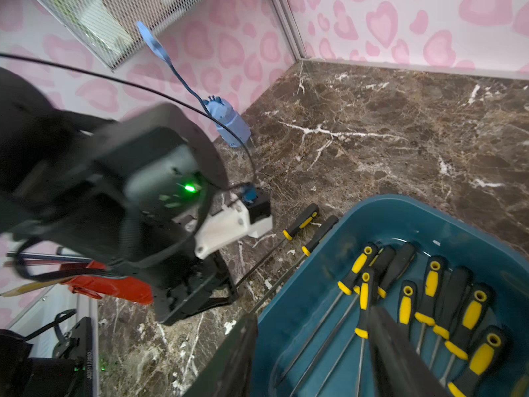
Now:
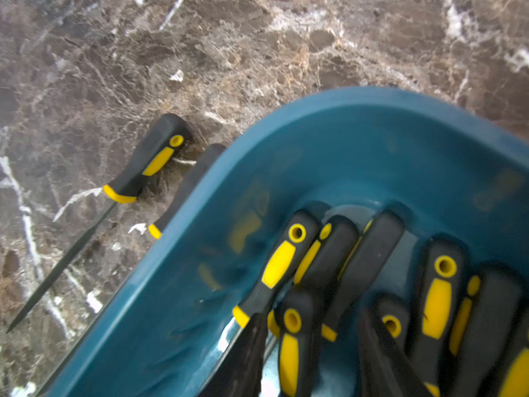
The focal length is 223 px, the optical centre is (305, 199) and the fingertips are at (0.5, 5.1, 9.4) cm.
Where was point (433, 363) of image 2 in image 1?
[431, 307]
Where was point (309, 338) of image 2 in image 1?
[372, 284]
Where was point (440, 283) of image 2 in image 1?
[433, 272]
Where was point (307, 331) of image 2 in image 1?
[372, 281]
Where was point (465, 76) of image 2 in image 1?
[449, 190]
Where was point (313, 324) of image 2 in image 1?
[374, 279]
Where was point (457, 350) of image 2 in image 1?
[441, 301]
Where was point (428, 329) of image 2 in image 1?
[428, 292]
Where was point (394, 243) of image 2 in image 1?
[411, 254]
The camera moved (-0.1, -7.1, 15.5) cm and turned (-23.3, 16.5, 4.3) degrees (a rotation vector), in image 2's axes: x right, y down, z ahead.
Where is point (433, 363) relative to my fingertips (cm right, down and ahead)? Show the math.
In image 1: (431, 307)
Lens distortion: small
Corrected for the turn = (431, 307) rotated by (23.3, -16.5, -4.3) degrees = (352, 197)
Parallax in y = 197 - 363 = -166 px
Pixels from centre = 197 - 199 = -2 px
Depth = (focal length · move down - pixels from centre · move ahead) / parallax = (223 · (-7.1) - (-2) · 15.5) / (-166) = (-1583.3 - (-31)) / (-166) = -1552.3 / (-166) = 9.4 cm
Right of the camera ≈ 5.4 cm
Down from the camera ≈ 6.5 cm
From the fingertips = (right, down, depth) - fingertips = (5.4, 6.5, 9.4) - (0.5, 5.1, 9.4) = (4.9, 1.4, 0.0) cm
Is that point where the fingertips would close? maybe
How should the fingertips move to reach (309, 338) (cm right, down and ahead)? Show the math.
In image 1: (372, 284)
Lens distortion: small
Corrected for the turn = (372, 284) rotated by (23.3, -16.5, -4.3) degrees = (305, 185)
Parallax in y = 185 - 338 = -153 px
Pixels from centre = 185 - 199 = -14 px
Depth = (focal length · move down - pixels from centre · move ahead) / parallax = (223 · (-7.1) - (-14) · 15.5) / (-153) = (-1583.3 - (-217)) / (-153) = -1366.3 / (-153) = 8.9 cm
Right of the camera ≈ 0.1 cm
Down from the camera ≈ 5.2 cm
From the fingertips = (right, down, depth) - fingertips = (0.1, 5.2, 8.9) - (0.5, 5.1, 9.4) = (-0.4, 0.1, -0.5) cm
Is that point where the fingertips would close? yes
